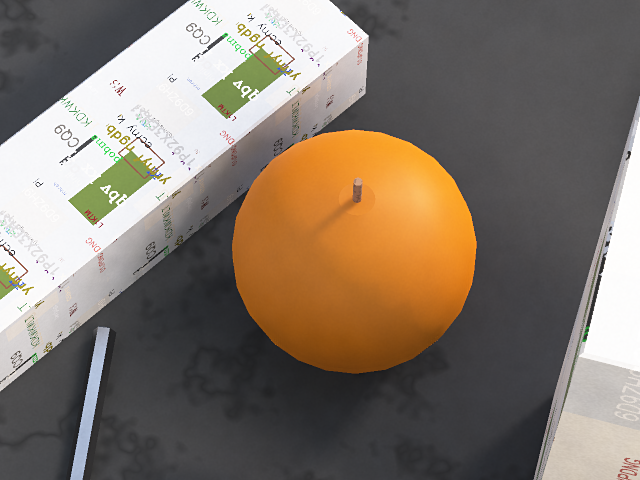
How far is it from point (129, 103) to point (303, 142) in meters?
0.059

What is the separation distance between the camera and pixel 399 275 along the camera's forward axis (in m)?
0.587

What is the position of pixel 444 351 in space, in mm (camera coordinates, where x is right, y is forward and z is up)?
(38, 641, -34)

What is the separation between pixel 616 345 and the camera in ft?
1.434

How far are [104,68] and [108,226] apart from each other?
0.176ft

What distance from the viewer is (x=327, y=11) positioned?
65.1 cm

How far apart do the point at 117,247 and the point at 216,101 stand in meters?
0.054

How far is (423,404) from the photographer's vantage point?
63.3cm

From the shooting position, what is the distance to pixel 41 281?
23.99 inches

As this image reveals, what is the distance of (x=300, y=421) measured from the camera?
0.630m

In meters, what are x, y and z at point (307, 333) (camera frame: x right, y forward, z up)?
(-0.004, 0.596, -0.026)

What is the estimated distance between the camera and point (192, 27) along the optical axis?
0.648 metres

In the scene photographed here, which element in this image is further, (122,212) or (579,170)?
(579,170)

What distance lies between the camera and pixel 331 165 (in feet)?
1.956

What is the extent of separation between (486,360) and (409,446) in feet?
0.120

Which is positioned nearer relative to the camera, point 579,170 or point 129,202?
point 129,202

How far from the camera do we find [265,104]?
636 mm

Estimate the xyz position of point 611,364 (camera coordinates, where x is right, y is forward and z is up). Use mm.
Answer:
(60, 436, -26)

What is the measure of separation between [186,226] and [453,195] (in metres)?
0.091

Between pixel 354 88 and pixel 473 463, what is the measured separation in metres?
0.127
